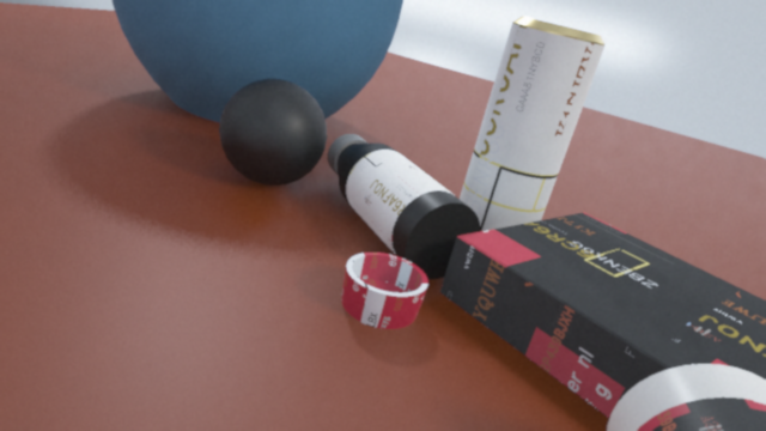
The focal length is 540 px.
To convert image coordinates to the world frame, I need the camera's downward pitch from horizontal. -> 22 degrees
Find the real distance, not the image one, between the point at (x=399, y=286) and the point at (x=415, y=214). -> 0.036 metres
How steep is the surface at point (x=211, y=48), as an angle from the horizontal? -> 69 degrees
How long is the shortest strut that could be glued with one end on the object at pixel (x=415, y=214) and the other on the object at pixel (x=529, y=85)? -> 0.027 metres
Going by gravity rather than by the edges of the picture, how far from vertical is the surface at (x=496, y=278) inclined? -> 0 degrees
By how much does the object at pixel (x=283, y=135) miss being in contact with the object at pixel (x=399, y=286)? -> 0.095 metres
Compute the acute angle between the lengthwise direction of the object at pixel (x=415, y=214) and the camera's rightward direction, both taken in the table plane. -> 64 degrees
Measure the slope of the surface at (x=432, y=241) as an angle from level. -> 90 degrees
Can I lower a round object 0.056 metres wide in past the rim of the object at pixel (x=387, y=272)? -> no
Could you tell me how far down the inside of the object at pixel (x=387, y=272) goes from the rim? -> 0.013 metres
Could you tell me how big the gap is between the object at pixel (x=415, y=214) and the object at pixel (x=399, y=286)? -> 0.008 metres
